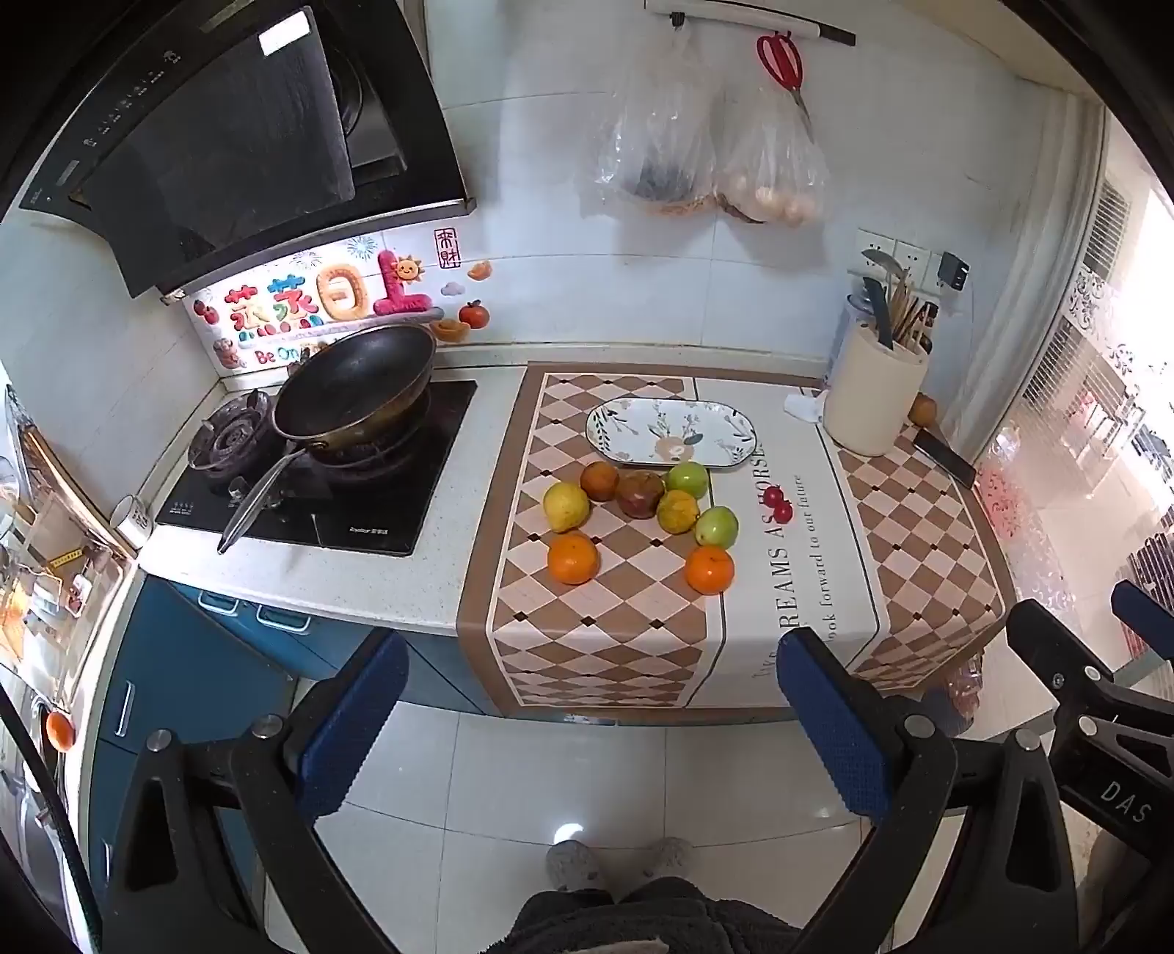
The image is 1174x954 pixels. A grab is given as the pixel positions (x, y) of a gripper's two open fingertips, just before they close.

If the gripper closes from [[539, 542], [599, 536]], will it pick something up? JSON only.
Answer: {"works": false, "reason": "slips"}

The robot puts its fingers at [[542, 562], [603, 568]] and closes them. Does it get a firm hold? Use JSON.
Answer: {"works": true}

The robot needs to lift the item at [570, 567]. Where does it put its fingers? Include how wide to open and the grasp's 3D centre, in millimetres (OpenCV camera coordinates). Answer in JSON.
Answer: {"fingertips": [[541, 568], [604, 561]], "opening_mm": 81, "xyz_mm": [-23, 85, 570]}

